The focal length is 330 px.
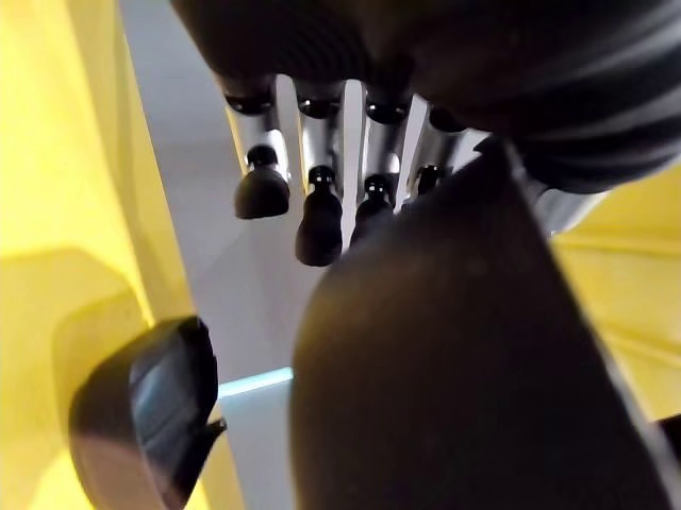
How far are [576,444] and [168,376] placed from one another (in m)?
0.33

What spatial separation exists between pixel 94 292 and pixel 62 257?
4.3 cm

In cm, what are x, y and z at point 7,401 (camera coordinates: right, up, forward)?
(-16.5, -6.2, 15.9)

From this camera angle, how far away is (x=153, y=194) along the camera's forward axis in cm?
45.4

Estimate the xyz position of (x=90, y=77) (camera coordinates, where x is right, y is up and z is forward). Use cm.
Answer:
(-24.5, 18.8, 31.5)

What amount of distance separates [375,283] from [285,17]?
0.145ft

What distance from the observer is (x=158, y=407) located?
0.912 feet

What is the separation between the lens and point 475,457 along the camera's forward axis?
48 mm

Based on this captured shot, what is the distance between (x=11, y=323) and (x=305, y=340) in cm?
19.2

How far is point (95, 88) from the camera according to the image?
323mm

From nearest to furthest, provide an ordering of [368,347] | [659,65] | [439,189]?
[659,65] → [439,189] → [368,347]

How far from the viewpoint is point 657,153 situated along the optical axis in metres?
0.05

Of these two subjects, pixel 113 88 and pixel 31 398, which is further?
pixel 113 88

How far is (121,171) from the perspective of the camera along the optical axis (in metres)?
0.36

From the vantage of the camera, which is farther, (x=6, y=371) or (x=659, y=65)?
(x=6, y=371)

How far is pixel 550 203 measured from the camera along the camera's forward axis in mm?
64

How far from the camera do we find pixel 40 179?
21.5 cm

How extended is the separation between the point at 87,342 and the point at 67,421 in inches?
2.27

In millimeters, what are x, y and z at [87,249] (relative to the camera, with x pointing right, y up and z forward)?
(-204, 19, 261)

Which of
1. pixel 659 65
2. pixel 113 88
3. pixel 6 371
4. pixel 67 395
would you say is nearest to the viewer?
pixel 659 65

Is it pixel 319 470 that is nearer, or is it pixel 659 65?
pixel 659 65

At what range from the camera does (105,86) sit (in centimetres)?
35.2

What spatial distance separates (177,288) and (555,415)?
51.1 cm
